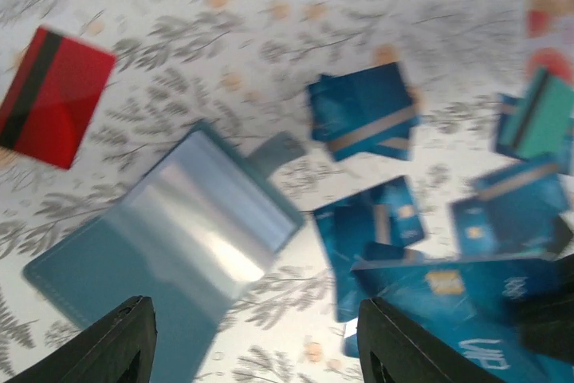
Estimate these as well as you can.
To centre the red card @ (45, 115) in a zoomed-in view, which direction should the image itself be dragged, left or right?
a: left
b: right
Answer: b
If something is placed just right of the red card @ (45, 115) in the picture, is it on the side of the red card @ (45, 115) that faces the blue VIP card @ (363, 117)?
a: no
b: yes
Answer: b
